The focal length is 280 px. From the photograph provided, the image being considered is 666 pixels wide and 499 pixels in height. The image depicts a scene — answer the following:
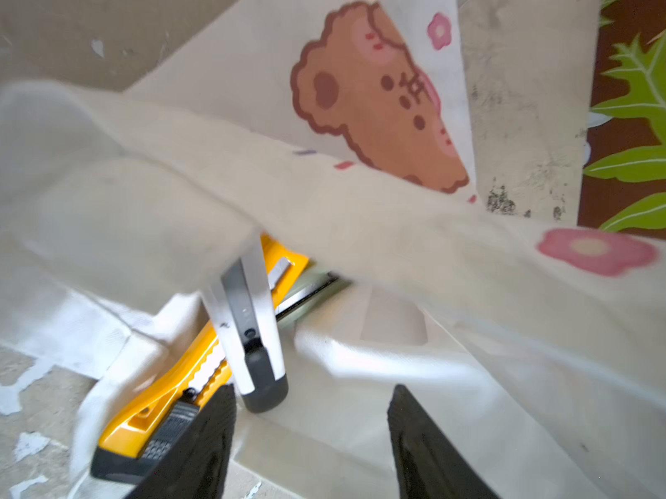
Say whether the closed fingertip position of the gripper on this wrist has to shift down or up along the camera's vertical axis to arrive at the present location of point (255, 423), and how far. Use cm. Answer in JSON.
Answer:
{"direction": "down", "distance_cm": 4.8}

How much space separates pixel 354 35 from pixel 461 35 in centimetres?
15.4

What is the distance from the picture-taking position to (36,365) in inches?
5.42

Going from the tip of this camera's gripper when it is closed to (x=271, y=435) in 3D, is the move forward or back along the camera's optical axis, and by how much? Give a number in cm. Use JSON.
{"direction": "forward", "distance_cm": 6.4}

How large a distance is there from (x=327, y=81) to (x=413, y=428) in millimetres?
143

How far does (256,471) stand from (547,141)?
39.5 cm

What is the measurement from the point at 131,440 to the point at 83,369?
0.04m

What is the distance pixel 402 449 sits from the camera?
0.284ft

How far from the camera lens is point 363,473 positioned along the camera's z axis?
0.14 m

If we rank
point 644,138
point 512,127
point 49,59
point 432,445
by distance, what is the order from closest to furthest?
point 432,445 < point 49,59 < point 512,127 < point 644,138

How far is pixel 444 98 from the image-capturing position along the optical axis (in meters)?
0.24

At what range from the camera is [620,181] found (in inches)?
15.63

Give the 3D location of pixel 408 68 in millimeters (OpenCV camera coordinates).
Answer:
(40, -91, 152)

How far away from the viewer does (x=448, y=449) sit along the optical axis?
0.07 m

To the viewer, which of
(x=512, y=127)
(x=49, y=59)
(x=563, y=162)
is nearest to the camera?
(x=49, y=59)

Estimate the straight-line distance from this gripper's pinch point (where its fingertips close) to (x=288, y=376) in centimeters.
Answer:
9.0

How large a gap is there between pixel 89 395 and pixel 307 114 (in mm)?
174

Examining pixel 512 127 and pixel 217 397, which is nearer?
pixel 217 397

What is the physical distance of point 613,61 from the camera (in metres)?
0.39

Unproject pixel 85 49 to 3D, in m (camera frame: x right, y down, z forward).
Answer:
(-0.123, -0.093, 0.129)

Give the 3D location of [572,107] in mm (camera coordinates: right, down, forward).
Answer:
(272, -153, 335)

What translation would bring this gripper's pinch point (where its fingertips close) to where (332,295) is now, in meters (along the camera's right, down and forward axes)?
(0.005, -0.020, 0.095)

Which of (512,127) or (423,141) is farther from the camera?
(512,127)

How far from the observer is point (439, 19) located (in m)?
0.23

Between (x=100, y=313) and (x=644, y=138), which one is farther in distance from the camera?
(x=644, y=138)

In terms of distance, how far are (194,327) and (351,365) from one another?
0.10 meters

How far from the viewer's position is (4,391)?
13.3cm
